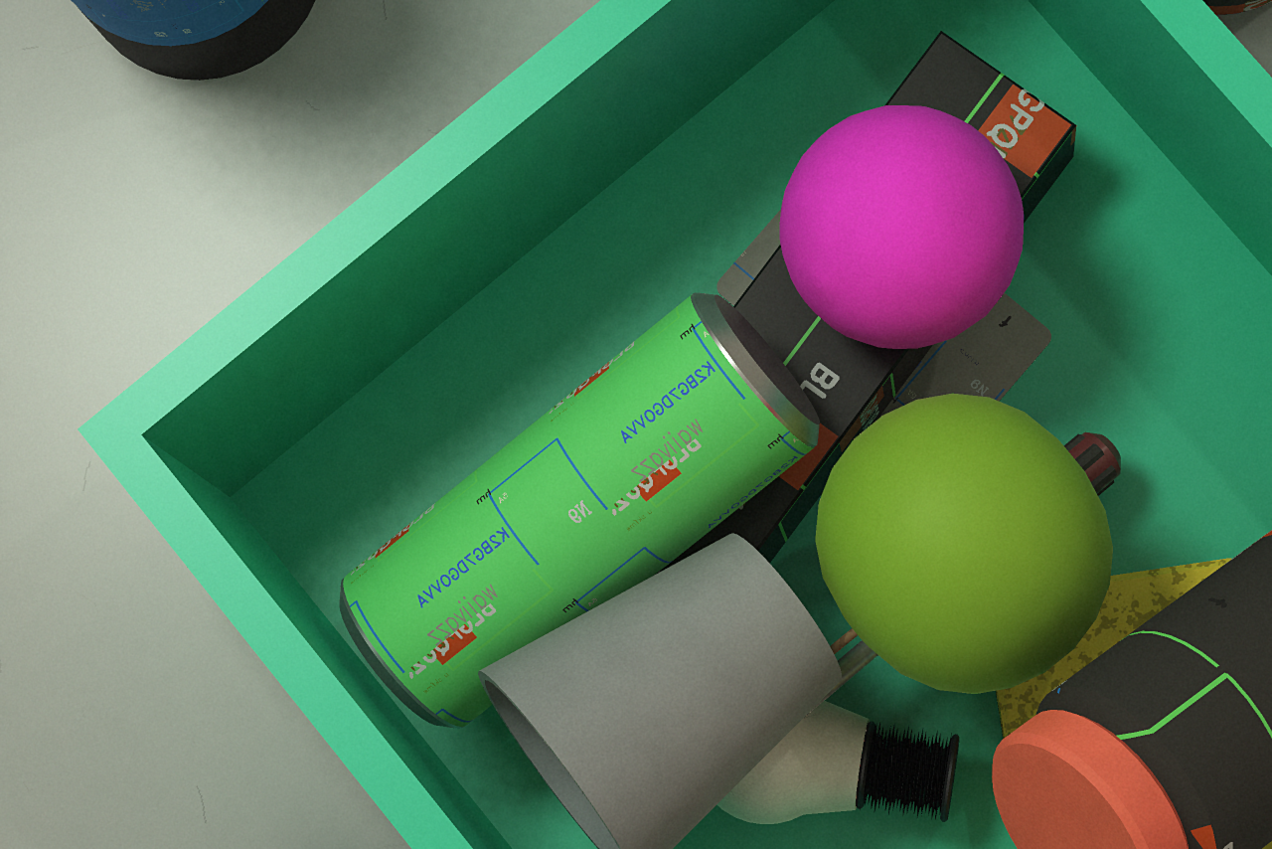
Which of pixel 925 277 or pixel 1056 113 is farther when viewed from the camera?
pixel 1056 113

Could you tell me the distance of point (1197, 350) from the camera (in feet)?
3.53

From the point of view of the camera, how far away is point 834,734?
103.4 centimetres

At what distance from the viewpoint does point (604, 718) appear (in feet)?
3.15

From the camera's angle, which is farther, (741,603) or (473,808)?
(473,808)

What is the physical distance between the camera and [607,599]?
39.57 inches

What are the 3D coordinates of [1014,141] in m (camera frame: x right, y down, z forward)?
(0.107, -0.080, 1.050)

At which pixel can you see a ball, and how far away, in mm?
[901, 227], 982 mm

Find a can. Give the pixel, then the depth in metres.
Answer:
(578,506), 0.989 metres

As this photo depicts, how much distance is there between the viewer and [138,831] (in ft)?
3.56

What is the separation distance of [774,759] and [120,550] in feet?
0.69

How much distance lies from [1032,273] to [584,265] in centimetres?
13.2

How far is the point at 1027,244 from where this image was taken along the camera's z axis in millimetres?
1086

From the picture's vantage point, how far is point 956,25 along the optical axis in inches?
43.26

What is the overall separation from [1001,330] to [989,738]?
0.390 ft

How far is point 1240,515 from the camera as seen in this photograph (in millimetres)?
1068

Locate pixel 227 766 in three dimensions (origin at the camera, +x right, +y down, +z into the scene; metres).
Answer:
(-0.120, 0.100, 1.086)

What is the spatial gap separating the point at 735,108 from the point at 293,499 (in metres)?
0.17
